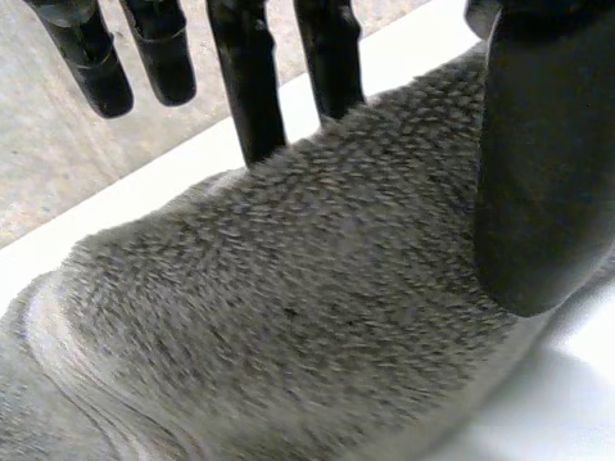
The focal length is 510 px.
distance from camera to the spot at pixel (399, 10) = 0.853 metres
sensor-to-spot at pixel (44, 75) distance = 0.597 metres
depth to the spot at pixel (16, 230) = 0.601 metres
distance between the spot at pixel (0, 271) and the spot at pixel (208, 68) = 0.364 metres
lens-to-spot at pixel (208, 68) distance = 0.697 metres
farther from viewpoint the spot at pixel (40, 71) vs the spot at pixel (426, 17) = The spot at pixel (426, 17)
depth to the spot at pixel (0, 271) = 0.518 metres
